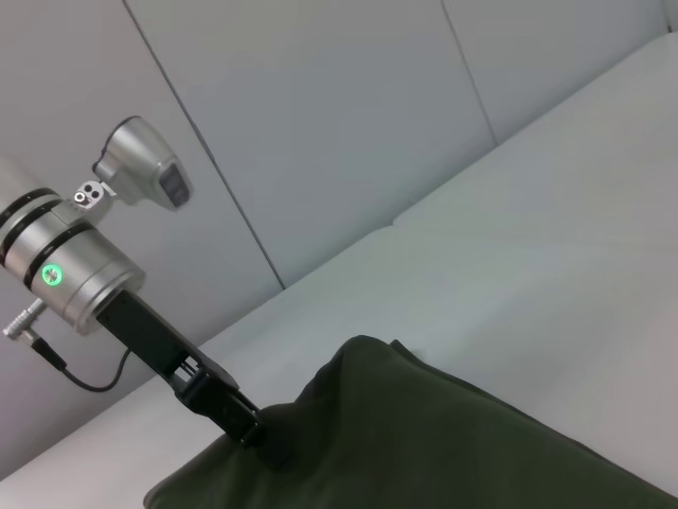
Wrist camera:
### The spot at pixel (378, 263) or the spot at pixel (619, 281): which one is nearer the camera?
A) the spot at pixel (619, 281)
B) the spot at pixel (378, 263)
A) the spot at pixel (619, 281)

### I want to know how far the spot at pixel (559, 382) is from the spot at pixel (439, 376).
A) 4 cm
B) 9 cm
B) 9 cm

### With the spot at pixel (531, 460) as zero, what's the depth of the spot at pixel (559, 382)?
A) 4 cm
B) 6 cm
B) 6 cm

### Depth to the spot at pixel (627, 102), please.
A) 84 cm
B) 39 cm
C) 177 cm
A) 84 cm

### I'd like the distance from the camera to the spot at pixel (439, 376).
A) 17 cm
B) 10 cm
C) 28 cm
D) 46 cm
D) 46 cm

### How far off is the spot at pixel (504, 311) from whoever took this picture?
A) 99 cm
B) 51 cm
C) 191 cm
B) 51 cm

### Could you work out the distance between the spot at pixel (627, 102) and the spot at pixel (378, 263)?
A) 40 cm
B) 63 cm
A) 40 cm

